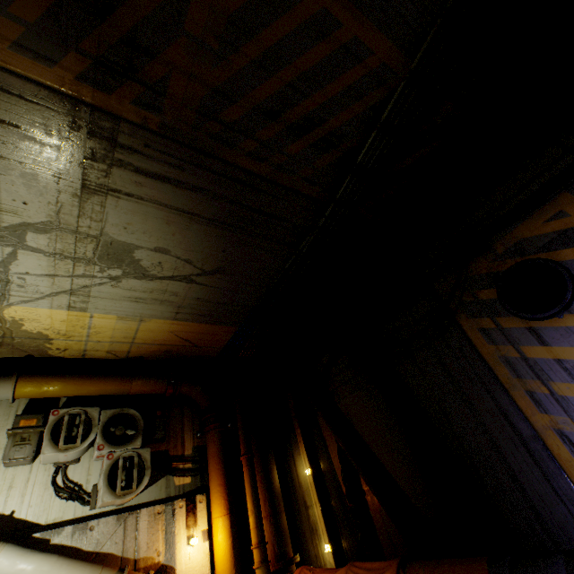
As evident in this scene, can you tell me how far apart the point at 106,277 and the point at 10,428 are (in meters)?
3.66

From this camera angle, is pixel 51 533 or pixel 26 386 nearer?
pixel 51 533

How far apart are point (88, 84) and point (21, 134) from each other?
97cm

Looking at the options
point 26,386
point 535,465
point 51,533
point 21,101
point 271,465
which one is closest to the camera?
point 21,101

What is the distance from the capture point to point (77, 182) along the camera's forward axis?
12.0 ft

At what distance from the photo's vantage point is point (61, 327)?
5.64m

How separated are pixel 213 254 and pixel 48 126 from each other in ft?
8.70

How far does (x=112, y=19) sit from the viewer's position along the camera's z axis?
104 inches

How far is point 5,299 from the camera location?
4.78 m

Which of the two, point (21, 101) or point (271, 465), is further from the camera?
point (271, 465)

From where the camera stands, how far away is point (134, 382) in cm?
654

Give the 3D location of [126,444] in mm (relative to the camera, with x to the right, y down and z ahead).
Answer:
(-3234, 3162, 5766)

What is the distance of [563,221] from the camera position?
12.1 feet

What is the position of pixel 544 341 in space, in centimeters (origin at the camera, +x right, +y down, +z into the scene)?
(328, 69, 365)

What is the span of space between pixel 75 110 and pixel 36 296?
133 inches

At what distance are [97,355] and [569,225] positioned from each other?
8853mm

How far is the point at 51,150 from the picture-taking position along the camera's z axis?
332 cm

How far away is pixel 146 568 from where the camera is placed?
5090mm

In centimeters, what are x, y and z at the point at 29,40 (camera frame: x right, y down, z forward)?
(-235, -225, 262)

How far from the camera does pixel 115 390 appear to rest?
249 inches

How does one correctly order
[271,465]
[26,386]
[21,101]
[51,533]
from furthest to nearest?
[271,465] > [26,386] > [51,533] > [21,101]

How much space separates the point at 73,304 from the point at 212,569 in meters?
5.84

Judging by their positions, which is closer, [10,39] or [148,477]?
[10,39]
